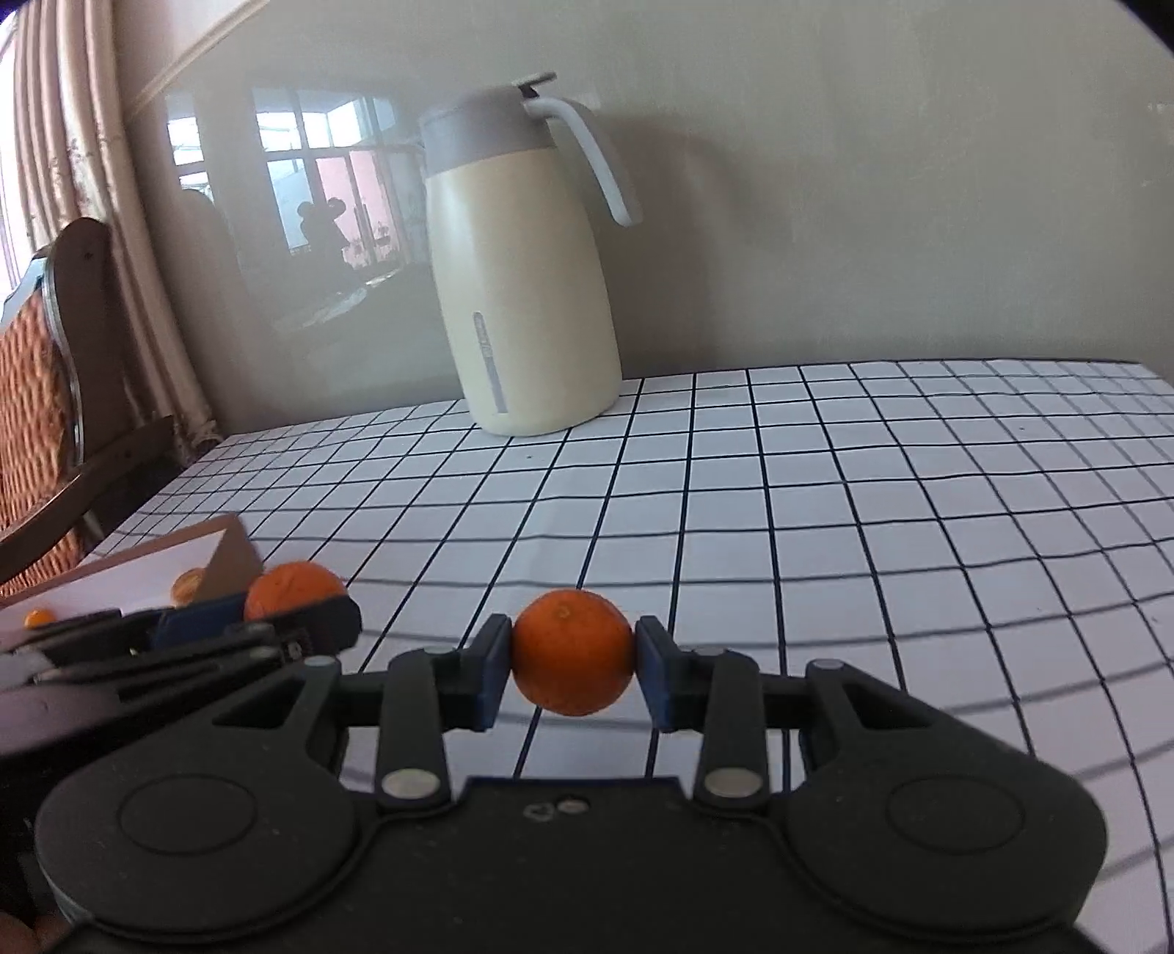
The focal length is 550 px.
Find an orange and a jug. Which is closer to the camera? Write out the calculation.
Orange: pixel (572, 650), depth ≈ 12.8 cm
Jug: pixel (515, 260), depth ≈ 35.6 cm
Depths: 12.8 < 35.6
Closer: orange
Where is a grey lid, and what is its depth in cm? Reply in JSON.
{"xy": [486, 124], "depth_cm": 31.3}
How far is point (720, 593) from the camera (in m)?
0.238
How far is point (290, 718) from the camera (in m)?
0.066
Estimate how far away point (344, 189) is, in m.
0.478
